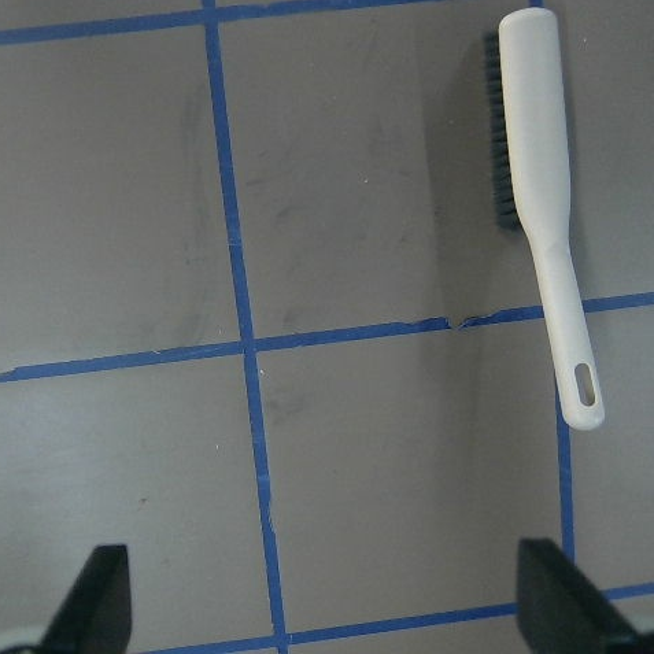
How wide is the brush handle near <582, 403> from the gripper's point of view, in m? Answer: 0.023 metres
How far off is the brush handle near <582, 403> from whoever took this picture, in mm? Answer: 409 millimetres
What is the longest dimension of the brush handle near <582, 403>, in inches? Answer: 4.8 inches
